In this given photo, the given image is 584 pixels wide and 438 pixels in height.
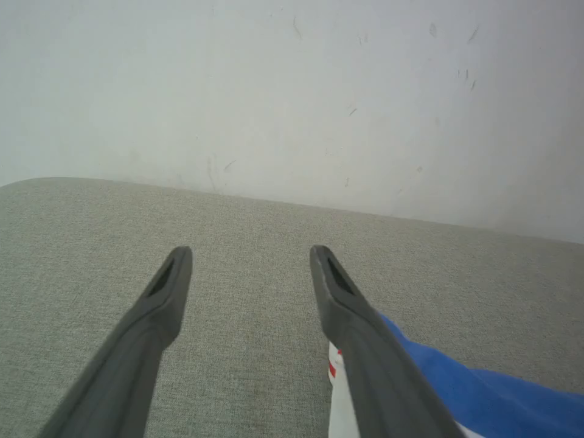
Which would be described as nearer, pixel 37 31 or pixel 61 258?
pixel 61 258

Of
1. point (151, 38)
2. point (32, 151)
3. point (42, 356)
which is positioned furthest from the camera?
point (32, 151)

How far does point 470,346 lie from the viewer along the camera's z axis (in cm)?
26.4

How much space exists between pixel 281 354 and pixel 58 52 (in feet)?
1.873

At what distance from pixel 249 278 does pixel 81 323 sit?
0.142m

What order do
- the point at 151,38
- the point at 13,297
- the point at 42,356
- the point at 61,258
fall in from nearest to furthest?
1. the point at 42,356
2. the point at 13,297
3. the point at 61,258
4. the point at 151,38

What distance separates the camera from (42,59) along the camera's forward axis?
0.442 metres

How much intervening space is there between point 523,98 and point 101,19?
69.9cm

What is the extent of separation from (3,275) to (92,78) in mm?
377

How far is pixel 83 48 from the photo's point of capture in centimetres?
44.0

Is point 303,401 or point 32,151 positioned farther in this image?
point 32,151

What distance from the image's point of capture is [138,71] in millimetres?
465

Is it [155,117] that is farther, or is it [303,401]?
[155,117]

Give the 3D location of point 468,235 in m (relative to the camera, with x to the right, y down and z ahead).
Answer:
(0.243, 0.022, 0.440)

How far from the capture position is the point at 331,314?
0.269ft

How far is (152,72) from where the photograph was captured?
46.8 centimetres

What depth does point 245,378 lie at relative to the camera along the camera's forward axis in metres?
0.206

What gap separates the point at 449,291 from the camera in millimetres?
320

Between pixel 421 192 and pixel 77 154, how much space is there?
2.217 ft

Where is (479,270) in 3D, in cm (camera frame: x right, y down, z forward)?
(21.4, 5.9, 36.4)

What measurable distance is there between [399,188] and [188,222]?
0.423 meters

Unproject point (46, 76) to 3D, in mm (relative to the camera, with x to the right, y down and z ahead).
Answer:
(-419, -245, 457)

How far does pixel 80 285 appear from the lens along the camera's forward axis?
0.802ft
